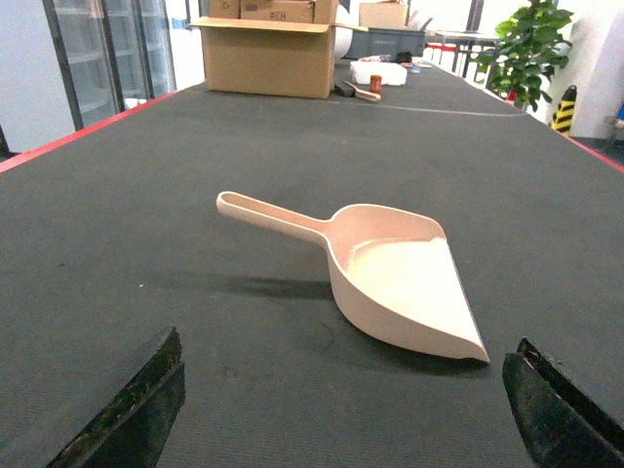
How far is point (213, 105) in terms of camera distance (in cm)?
131.9

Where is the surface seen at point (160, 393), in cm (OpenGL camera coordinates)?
(-3.5, -3.5, -8.5)

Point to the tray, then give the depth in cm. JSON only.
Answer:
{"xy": [389, 279], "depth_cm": 46.0}

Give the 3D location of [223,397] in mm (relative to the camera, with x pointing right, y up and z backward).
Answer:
(-79, -132, -318)

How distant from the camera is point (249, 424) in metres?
0.30

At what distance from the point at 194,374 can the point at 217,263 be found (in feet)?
0.57

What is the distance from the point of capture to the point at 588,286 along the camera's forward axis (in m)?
0.47

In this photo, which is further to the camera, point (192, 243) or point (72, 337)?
point (192, 243)

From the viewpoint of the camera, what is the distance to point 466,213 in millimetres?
663

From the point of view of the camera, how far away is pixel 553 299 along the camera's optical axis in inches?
17.68

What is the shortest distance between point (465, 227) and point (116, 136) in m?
0.85

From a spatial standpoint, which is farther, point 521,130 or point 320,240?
point 521,130

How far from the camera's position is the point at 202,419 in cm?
30.0

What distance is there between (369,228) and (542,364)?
0.44 metres

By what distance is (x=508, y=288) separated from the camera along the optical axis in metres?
0.47

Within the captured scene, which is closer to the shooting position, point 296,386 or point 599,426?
point 599,426

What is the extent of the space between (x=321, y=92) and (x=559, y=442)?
1.50m

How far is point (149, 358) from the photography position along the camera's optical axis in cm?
8.5
